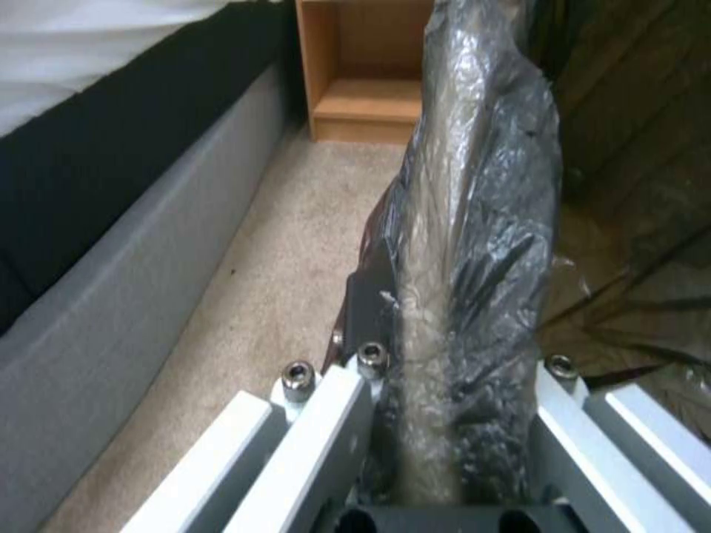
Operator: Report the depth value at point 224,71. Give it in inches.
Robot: Approx. 26.1 inches
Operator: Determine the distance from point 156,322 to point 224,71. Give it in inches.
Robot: Approx. 14.2 inches
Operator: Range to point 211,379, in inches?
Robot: Approx. 22.0 inches
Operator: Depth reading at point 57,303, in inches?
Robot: Approx. 16.6 inches
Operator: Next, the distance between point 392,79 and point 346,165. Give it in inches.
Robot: Approx. 11.9 inches
